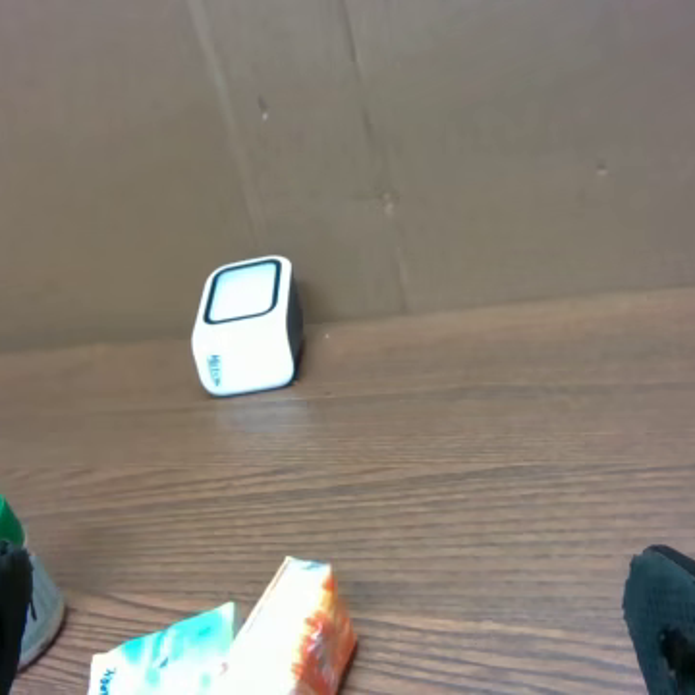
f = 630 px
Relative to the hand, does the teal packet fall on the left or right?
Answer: Left.
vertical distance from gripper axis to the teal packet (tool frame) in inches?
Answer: Down: 6.9 inches.
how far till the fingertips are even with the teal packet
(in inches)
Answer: 4.9 inches.
